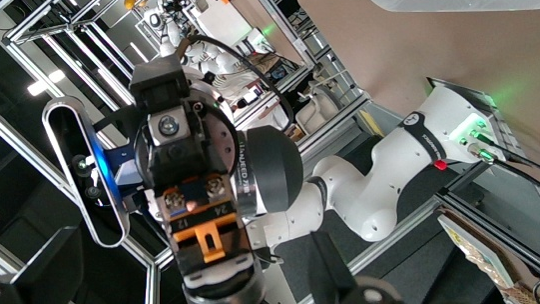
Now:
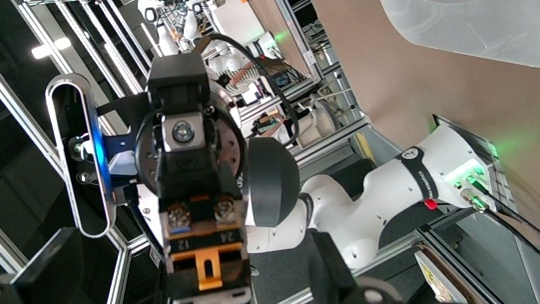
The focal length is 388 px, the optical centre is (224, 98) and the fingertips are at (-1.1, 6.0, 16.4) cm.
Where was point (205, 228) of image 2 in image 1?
[200, 205]
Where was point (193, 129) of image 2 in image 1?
[177, 121]
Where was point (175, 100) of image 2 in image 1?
[157, 99]
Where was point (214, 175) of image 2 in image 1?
[199, 157]
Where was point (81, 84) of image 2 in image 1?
[74, 105]
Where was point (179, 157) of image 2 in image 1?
[168, 149]
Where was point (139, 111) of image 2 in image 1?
[133, 120]
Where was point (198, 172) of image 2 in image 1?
[185, 157]
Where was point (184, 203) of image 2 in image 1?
[176, 186]
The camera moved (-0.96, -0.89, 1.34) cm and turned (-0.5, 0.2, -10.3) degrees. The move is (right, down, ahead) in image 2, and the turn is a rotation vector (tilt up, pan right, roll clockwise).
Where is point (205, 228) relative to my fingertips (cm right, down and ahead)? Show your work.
Same point in image 1: (200, 205)
Lens distortion: small
Without the rotation = (200, 205) rotated by (0.5, -0.2, 10.3) degrees = (180, 195)
Disparity in y = 195 - 228 = -33 px
Pixels from centre = 195 - 98 = 97 px
Depth = (focal length × move down - pixels from centre × move ahead) / disparity = (388 × (-0.89) - 97 × 1.34) / (-33) = (-345.32 - 129.98) / (-33) = -475.3 / (-33) = 14.4 cm
Right of the camera = (x - centre x) × depth / focal length = (205 - 224) × 14.4 / 388 = -0.7 cm
Down from the camera = (y - centre y) × depth / focal length = (228 - 98) × 14.4 / 388 = 4.8 cm
From the fingertips = (right, down, depth) - fingertips = (-0.7, 4.8, 14.4) - (-1.1, 6.0, 16.4) = (0.4, -1.2, -2.0) cm
Would the fingertips close on that exact spot? maybe
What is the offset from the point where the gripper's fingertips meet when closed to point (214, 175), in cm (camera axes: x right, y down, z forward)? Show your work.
Same point in image 1: (199, 157)
Lens distortion: small
Without the rotation = (199, 157) rotated by (0.5, -0.2, 10.3) degrees = (188, 148)
Disparity in y = 148 - 175 = -27 px
Pixels from centre = 148 - 98 = 50 px
Depth = (focal length × move down - pixels from centre × move ahead) / disparity = (388 × (-0.89) - 50 × 1.34) / (-27) = (-345.32 - 67) / (-27) = -412.32 / (-27) = 15.3 cm
Right of the camera = (x - centre x) × depth / focal length = (214 - 224) × 15.3 / 388 = -0.4 cm
Down from the camera = (y - centre y) × depth / focal length = (175 - 98) × 15.3 / 388 = 3.0 cm
From the fingertips = (right, down, depth) - fingertips = (-0.4, 3.0, 15.3) - (-1.1, 6.0, 16.4) = (0.7, -3.0, -1.1) cm
Would the fingertips close on that exact spot? no
